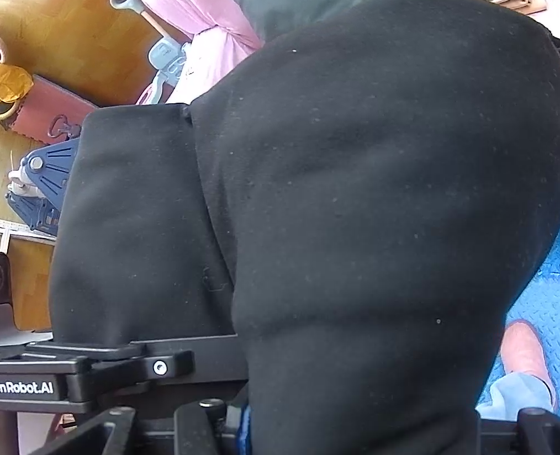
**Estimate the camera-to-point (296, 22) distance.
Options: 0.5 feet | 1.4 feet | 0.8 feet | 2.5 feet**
2.5 feet

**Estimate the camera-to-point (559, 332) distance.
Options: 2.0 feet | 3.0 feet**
2.0 feet

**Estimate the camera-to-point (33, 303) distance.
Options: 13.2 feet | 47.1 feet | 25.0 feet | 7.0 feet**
7.0 feet

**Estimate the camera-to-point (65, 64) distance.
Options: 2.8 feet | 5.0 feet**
5.0 feet

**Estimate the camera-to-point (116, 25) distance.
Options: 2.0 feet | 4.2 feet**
4.2 feet

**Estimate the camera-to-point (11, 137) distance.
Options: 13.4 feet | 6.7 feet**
6.7 feet

